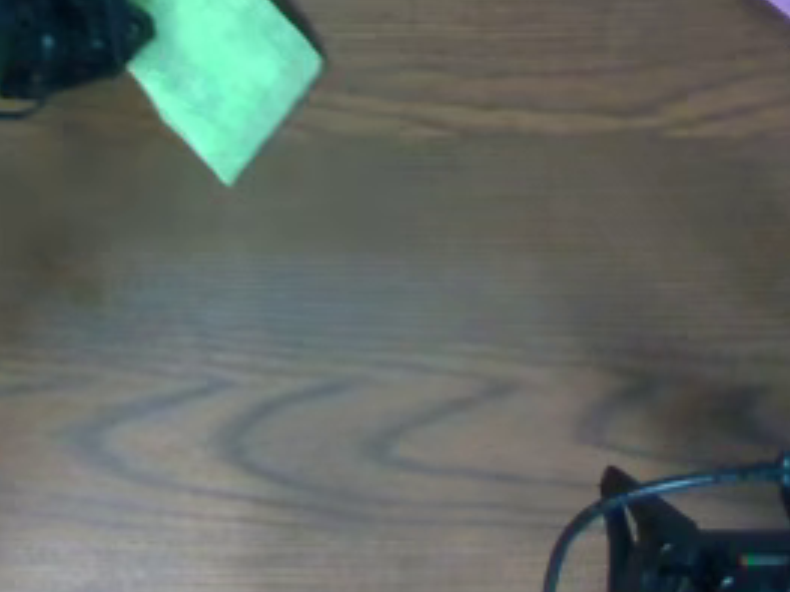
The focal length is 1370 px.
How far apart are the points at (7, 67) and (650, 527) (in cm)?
42.1
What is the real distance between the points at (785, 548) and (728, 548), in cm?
2.8
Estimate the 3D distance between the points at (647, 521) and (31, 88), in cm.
44.9
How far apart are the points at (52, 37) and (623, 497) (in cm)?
40.4
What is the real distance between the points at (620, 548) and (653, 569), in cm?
5.1
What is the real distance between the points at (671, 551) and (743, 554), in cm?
2.9
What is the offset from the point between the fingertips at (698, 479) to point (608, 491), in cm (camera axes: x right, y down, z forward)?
-5.0, 0.2, -1.7
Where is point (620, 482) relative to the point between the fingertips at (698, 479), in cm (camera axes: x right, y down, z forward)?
-4.8, -0.5, -3.1
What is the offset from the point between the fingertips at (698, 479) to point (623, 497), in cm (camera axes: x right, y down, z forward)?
-4.9, 0.1, -3.7
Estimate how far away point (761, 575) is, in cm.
57.8
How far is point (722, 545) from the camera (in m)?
0.59
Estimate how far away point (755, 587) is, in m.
0.58
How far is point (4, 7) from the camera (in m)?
0.78
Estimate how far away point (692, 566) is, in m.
0.60
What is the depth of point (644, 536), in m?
0.60
